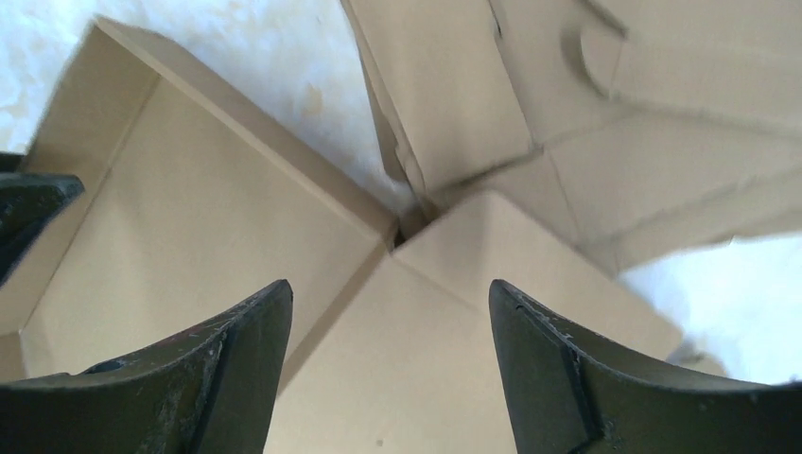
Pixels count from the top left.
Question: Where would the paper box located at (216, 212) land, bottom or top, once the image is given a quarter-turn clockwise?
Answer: Top

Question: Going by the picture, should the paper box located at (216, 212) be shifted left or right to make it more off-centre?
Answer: Left

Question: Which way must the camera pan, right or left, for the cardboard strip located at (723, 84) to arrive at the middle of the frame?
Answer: Right

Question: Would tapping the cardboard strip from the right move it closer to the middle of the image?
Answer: Yes

